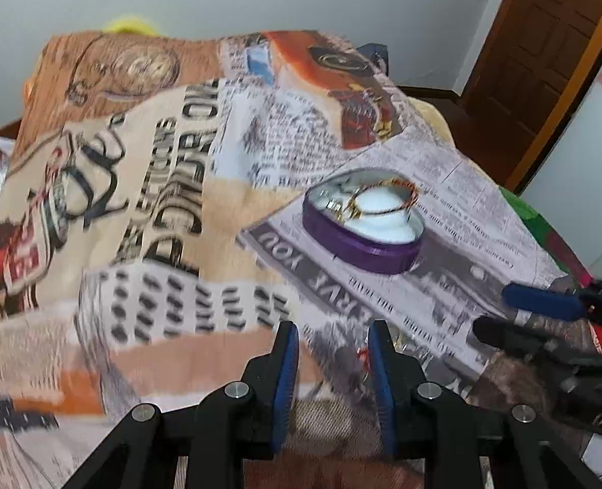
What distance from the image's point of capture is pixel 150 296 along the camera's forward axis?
0.555 ft

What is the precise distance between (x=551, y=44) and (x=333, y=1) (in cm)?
125.6

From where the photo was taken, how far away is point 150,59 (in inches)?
17.62

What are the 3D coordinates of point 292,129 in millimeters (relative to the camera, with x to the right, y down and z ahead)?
(-11, -130, 340)

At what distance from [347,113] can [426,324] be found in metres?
0.296

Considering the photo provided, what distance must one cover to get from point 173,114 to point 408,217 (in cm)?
27.1

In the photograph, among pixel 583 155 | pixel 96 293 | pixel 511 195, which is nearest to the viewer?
pixel 96 293

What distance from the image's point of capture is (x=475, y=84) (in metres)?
1.702

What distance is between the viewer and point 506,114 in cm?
155.7

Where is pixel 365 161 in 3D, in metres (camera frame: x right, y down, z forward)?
(0.071, -0.092, 0.337)

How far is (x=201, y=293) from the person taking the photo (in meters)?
0.195

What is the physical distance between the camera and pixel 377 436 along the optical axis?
0.452 ft

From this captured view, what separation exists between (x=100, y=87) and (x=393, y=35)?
160.0 cm

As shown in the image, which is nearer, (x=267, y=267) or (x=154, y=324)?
(x=154, y=324)

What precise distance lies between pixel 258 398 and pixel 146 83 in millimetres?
543

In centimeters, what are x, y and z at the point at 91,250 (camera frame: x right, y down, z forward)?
(-15.9, 0.4, 19.8)

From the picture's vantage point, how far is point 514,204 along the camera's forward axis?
1.111ft

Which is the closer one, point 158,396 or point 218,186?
point 158,396

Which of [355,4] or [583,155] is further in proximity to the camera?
[355,4]

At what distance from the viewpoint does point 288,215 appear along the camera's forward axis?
28.1 centimetres

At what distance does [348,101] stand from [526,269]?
0.355 meters

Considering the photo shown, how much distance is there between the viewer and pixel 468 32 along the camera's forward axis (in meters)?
1.509

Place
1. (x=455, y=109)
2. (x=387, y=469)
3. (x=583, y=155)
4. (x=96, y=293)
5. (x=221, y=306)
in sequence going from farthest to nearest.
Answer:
(x=455, y=109) → (x=583, y=155) → (x=221, y=306) → (x=96, y=293) → (x=387, y=469)
